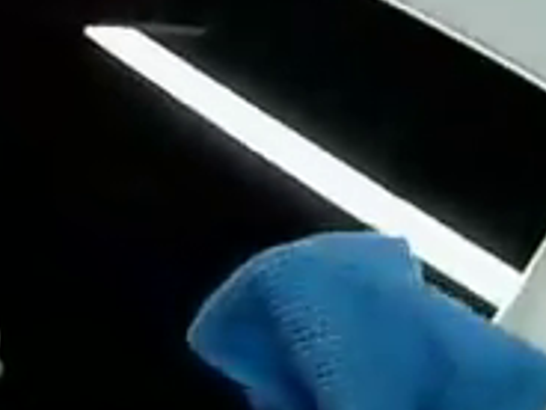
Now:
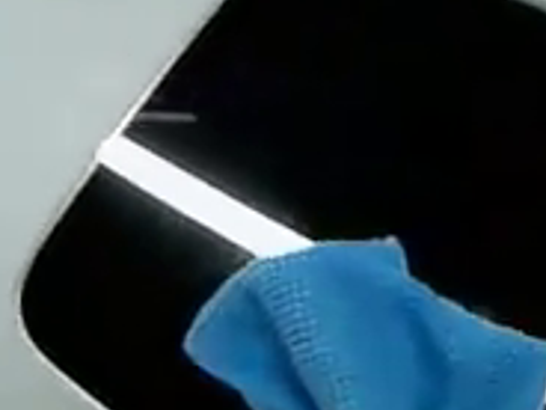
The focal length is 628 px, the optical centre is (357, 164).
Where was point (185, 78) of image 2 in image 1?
out of view
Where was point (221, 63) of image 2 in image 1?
out of view
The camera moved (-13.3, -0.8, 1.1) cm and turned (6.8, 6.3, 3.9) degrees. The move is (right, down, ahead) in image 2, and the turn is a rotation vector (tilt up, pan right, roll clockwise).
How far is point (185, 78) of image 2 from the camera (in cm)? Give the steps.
In image 1: out of view, so can't triangulate
Estimated depth ≈ 17.4 cm
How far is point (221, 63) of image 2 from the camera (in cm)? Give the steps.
In image 1: out of view, so can't triangulate
Estimated depth ≈ 17.5 cm
